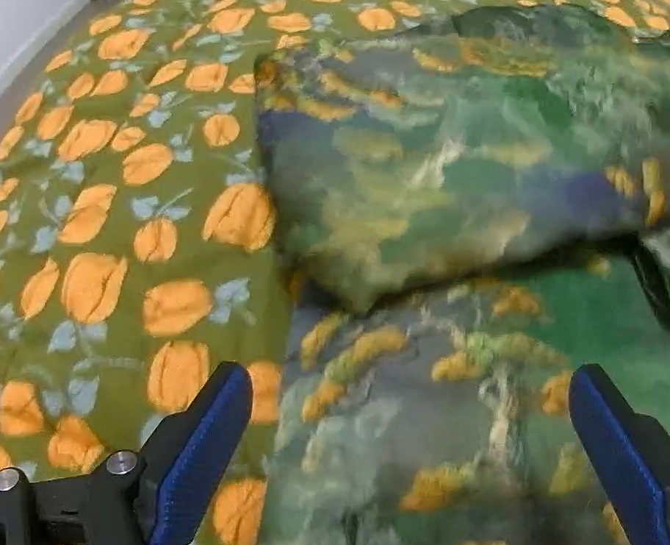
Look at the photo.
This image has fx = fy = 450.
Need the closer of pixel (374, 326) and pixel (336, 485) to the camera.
pixel (336, 485)

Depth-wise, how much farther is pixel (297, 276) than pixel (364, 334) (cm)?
4.0

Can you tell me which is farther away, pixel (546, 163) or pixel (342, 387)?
pixel (546, 163)

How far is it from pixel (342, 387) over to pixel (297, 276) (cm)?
7.1

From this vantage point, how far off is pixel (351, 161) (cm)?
21.1

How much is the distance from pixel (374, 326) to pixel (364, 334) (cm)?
0.6

